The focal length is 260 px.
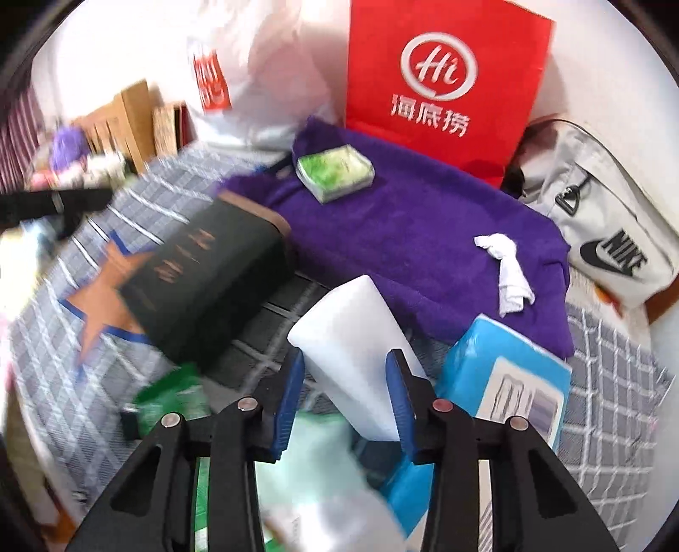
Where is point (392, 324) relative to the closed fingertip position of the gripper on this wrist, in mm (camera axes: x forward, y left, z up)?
(3, -23, 18)

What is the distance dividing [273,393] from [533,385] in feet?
0.457

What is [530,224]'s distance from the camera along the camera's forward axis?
25.0 centimetres

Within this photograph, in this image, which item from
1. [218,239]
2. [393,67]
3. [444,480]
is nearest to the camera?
[444,480]

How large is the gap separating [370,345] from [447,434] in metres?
0.063

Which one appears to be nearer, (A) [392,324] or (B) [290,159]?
(A) [392,324]

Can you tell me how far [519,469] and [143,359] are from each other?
246 mm

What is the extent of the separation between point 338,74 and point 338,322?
1.217 feet

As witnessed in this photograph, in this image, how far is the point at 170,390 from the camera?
12.6 centimetres

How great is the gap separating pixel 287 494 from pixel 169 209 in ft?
1.061

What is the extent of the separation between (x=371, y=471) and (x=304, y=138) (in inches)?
13.26

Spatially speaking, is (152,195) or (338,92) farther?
(338,92)

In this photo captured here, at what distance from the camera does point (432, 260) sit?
233mm

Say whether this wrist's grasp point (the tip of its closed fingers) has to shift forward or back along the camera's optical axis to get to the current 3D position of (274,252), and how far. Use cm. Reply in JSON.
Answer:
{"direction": "forward", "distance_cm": 4.4}

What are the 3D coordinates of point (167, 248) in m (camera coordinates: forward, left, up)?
(0.151, 0.124, 0.028)

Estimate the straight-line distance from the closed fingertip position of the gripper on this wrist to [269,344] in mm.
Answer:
80

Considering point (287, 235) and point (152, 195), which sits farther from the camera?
point (152, 195)

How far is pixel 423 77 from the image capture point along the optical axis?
21.2 cm

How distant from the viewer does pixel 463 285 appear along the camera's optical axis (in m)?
0.219

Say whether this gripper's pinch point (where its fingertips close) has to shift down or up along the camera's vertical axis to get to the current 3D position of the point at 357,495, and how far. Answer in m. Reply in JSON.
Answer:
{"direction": "down", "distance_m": 0.061}

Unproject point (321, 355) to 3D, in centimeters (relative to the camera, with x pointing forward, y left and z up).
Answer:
(11.4, 1.0, -3.0)

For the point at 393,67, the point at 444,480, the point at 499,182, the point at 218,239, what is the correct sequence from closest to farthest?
the point at 444,480, the point at 218,239, the point at 393,67, the point at 499,182

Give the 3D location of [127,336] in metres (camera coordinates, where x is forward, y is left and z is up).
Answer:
(0.173, 0.196, -0.042)

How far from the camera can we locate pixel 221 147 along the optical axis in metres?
0.338

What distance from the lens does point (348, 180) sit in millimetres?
258

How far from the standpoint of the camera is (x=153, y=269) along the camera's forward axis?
141 millimetres

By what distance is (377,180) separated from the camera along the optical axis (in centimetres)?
29.6
